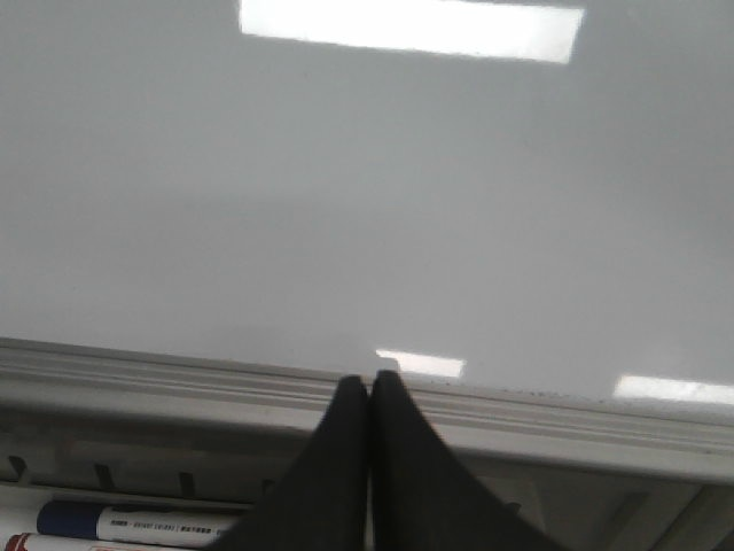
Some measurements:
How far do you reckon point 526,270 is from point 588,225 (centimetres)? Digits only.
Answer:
2.7
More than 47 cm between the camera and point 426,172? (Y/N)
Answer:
N
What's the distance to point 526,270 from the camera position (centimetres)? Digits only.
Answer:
19.3
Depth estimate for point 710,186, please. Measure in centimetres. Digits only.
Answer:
20.1
